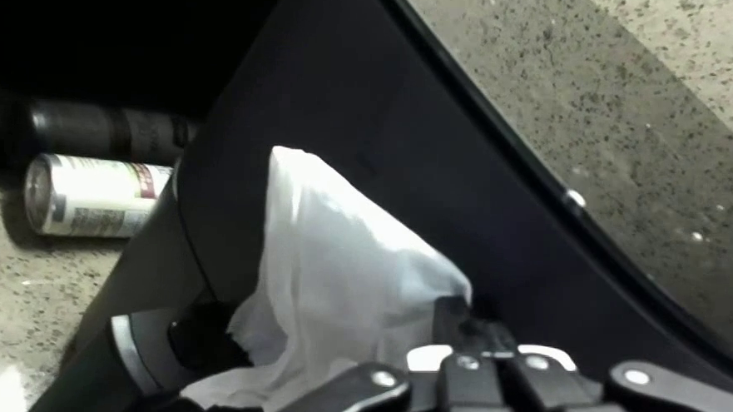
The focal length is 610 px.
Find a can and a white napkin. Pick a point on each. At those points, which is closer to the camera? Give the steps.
Can: pixel (88, 196), depth ≈ 39.5 cm
White napkin: pixel (336, 312), depth ≈ 17.3 cm
Comparison: 17.3 < 39.5
Closer to the camera: white napkin
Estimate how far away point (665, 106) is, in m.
0.402
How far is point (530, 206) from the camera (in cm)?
16.1
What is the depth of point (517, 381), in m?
0.121
